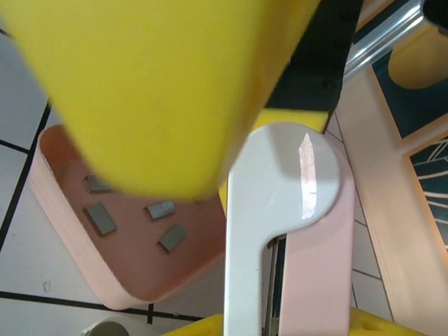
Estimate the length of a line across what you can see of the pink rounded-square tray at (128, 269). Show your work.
Physical size ≈ 13.5 cm
Edges: (34, 193), (204, 270)
Apparent size = √((204 − 34)² + (270 − 193)²) = 187 px
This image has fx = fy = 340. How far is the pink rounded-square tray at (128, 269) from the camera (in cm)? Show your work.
Depth = focal length × physical size ÷ apparent size = 340 × 13.5 ÷ 187 = 24.5 cm
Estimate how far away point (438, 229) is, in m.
0.531
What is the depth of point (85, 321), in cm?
21.6
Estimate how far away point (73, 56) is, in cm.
3.3
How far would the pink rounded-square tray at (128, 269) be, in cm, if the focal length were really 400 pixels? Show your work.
Depth = focal length × physical size ÷ apparent size = 400 × 13.5 ÷ 187 = 28.9 cm
